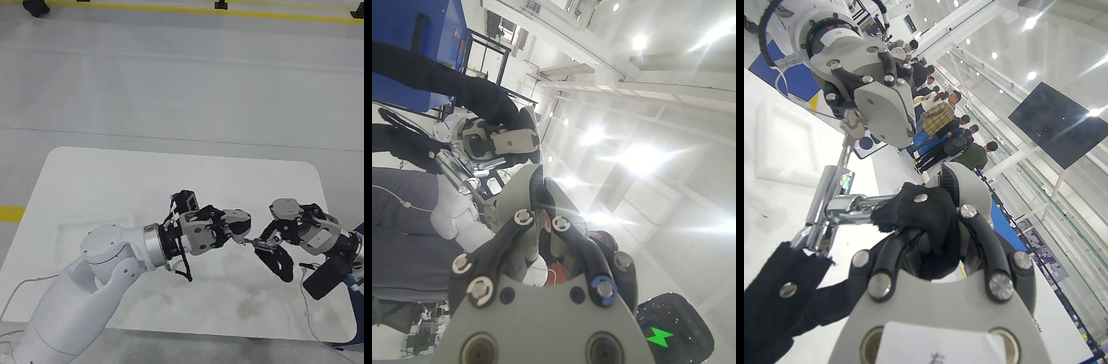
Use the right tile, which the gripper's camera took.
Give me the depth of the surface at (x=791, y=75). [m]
1.259m

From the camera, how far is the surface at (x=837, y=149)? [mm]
684mm

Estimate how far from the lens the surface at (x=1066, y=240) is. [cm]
407.9cm

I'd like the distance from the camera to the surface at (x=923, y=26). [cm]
502.9cm

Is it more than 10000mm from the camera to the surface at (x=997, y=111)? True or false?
false

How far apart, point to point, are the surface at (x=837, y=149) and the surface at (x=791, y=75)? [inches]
45.5in

